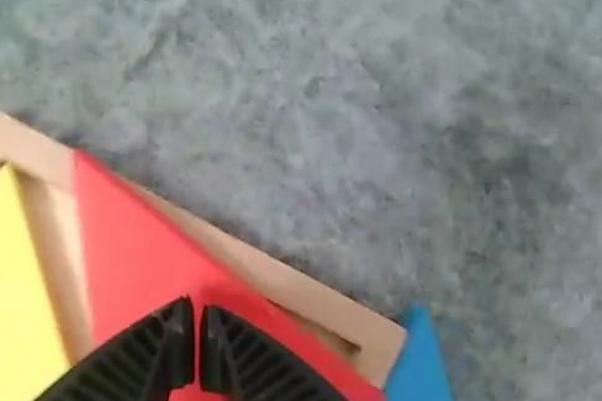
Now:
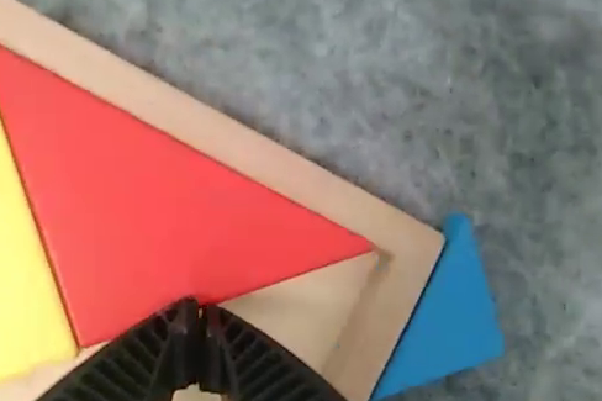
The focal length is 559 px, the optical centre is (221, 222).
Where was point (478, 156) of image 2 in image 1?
[435, 253]
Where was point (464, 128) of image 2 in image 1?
[423, 230]
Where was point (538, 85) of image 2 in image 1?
[488, 191]
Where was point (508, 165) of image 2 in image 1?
[462, 262]
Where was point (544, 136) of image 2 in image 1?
[494, 236]
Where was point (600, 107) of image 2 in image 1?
[543, 210]
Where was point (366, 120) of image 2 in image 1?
[338, 223]
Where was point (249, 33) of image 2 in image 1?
[236, 150]
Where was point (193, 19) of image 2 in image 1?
[187, 138]
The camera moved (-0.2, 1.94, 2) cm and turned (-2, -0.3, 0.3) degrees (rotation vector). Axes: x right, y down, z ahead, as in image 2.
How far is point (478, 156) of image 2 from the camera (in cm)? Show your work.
In image 1: (435, 253)
Lens distortion: small
With the camera's turn undone = (435, 253) rotated by (2, 0.3, -0.3) degrees = (438, 232)
Disparity in y = 232 - 156 = 76 px
Pixels from centre = 232 - 222 = 10 px
Depth = (focal length × move down - pixels from centre × move ahead) / disparity = (559 × 1.94 - 10 × 2) / 76 = (1084.46 - 20) / 76 = 1064.46 / 76 = 14.0 cm
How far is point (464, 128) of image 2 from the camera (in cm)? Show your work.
In image 1: (423, 230)
Lens distortion: small
With the camera's turn undone = (423, 230) rotated by (2, 0.3, -0.3) degrees = (426, 209)
Disparity in y = 209 - 128 = 81 px
Pixels from centre = 209 - 222 = -13 px
Depth = (focal length × move down - pixels from centre × move ahead) / disparity = (559 × 1.94 - (-13) × 2) / 81 = (1084.46 - (-26)) / 81 = 1110.46 / 81 = 13.7 cm
